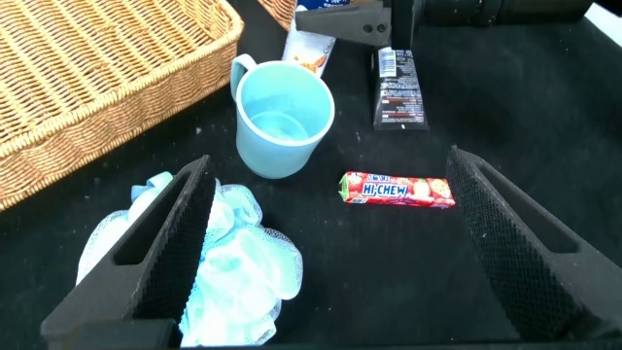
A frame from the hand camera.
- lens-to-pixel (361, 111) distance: 38.0 centimeters
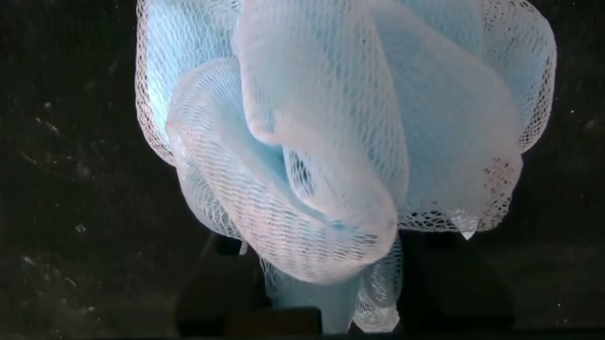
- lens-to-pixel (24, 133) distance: 14.4 centimeters
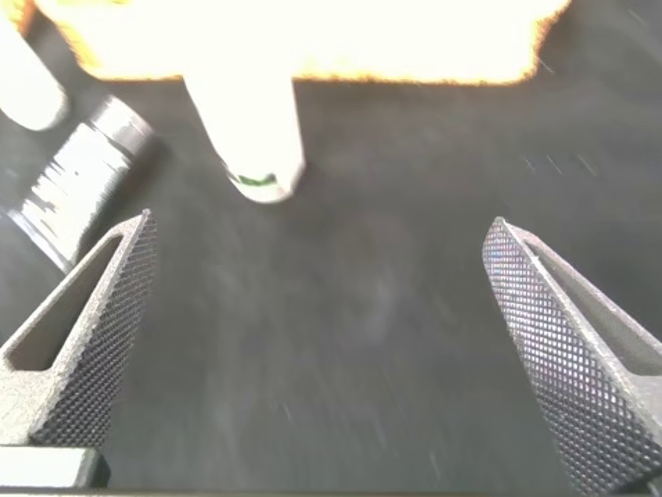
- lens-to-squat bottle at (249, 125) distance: 26.4 centimeters
